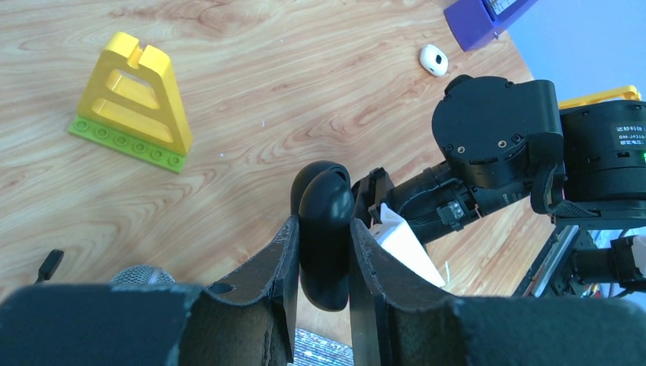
Please estimate how far the spot at 326,107 lies from the spot at 607,77. In inches, please. No need to be exact. Spell it out.
Twenty-seven inches

From the camera's point of view, which is nearer: the spot at 448,22 or the spot at 378,226?
The spot at 378,226

depth check: the spot at 577,213 beyond the spot at 607,77? Return a boolean.
False

farther from camera: the spot at 326,107 than the spot at 594,210? Return a boolean.
True

Checking: how far is the spot at 594,210 from the spot at 477,15 (inches)? No need to be exact. Spell it out.
Twenty inches

Estimate the true distance between the spot at 448,22 and the spot at 577,213. In inches, please. No need to be exact. Spell it out.
Twenty-one inches

The spot at 477,15 — depth (inches)? No need to be exact. Spell it out.
Twenty-four inches

